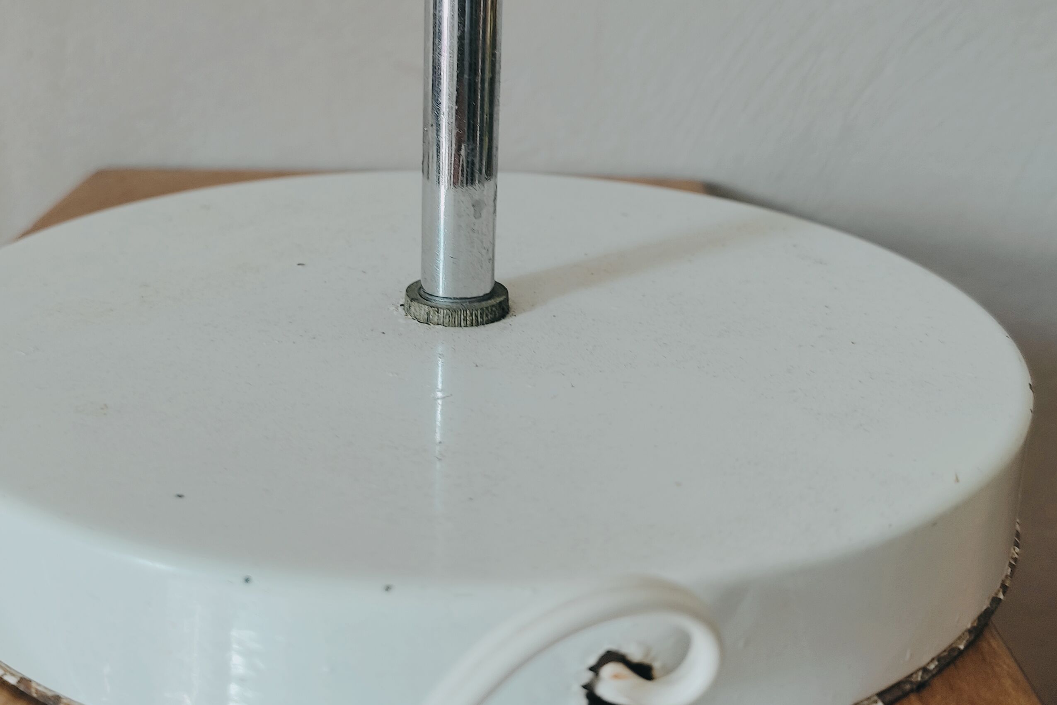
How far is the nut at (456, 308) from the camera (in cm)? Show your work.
Edges: (403, 303), (509, 305)
True span ≈ 2.1 cm
Span in pixels = √((509 - 403)² + (305 - 303)²) = 106 px
Focal length ≈ 1240 px
Distance from the camera = focal length × true span / span in pixels = 1240 × 2.1 / 106 = 24.6 cm
